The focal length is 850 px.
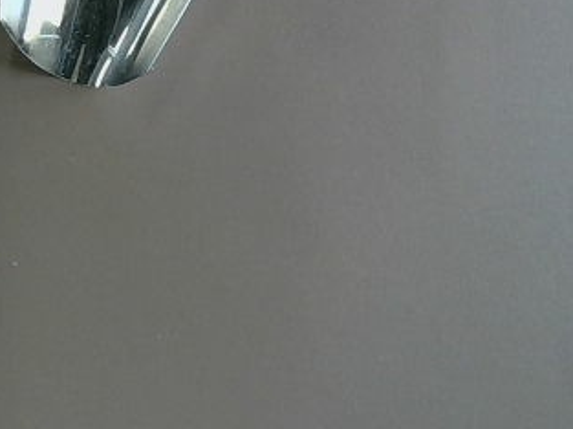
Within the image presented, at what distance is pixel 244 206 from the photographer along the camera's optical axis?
37.5 centimetres

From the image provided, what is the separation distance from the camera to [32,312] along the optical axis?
1.182ft

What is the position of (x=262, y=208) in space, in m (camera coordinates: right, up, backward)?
(-0.011, 0.003, -0.376)

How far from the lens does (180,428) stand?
37.0 cm

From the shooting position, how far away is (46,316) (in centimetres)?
36.1

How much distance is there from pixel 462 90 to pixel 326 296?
0.11 meters

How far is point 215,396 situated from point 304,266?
0.223ft

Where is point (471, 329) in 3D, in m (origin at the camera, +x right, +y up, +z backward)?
(0.081, -0.050, -0.390)

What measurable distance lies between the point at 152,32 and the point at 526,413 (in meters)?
0.23

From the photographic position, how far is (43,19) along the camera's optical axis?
34.8 centimetres

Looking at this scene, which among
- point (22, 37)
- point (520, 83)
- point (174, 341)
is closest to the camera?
point (22, 37)

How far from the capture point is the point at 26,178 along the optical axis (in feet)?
1.18

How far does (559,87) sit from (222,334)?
0.19 meters

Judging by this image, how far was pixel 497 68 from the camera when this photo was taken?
1.287 ft

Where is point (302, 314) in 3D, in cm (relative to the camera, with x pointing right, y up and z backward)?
(0.7, -4.3, -37.9)

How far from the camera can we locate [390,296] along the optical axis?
38.5 centimetres

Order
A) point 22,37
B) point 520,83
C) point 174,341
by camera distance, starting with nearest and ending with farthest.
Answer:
point 22,37 < point 174,341 < point 520,83

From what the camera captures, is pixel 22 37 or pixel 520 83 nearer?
pixel 22 37

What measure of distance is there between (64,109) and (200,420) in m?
0.15

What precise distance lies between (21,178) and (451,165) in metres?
0.19

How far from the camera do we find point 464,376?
1.279 feet

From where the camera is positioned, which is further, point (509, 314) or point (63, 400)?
point (509, 314)

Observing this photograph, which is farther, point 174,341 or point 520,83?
point 520,83
